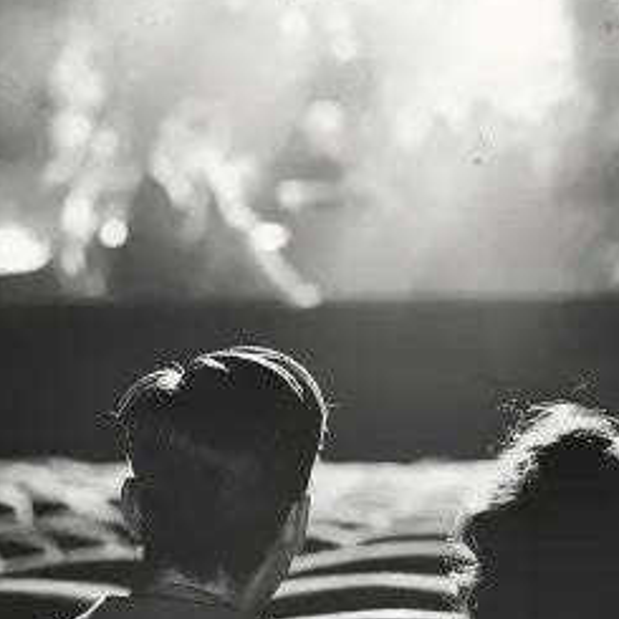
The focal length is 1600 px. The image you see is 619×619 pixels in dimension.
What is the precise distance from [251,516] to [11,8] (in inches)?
79.3

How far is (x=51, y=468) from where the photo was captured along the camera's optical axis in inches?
133

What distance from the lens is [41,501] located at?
3243 mm

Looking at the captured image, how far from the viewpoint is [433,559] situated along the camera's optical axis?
1.94 meters

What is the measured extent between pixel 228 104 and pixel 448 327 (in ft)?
3.74

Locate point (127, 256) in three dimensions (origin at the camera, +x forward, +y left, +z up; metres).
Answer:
(4.98, 0.56, 0.16)

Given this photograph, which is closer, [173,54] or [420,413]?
[420,413]

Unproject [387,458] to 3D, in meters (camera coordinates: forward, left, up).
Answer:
(2.75, -0.14, -0.26)

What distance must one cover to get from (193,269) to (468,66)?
752mm

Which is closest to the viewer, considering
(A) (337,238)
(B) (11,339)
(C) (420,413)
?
(C) (420,413)

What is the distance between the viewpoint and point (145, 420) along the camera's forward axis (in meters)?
1.45

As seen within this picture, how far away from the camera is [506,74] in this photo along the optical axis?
13.0 feet

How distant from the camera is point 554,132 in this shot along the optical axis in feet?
9.69

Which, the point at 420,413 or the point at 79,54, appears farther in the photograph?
the point at 79,54

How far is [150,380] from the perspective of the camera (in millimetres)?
1481

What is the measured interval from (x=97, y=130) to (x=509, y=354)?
6.15 feet

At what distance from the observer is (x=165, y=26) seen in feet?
6.95

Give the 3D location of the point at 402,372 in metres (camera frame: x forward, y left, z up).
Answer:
(2.34, -0.14, -0.09)

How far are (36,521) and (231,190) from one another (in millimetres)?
2075

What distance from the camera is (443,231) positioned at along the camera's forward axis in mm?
3614

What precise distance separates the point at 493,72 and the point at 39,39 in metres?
1.44

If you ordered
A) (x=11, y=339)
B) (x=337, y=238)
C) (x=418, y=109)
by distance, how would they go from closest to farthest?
1. (x=418, y=109)
2. (x=11, y=339)
3. (x=337, y=238)

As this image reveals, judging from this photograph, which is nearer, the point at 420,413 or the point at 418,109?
the point at 420,413
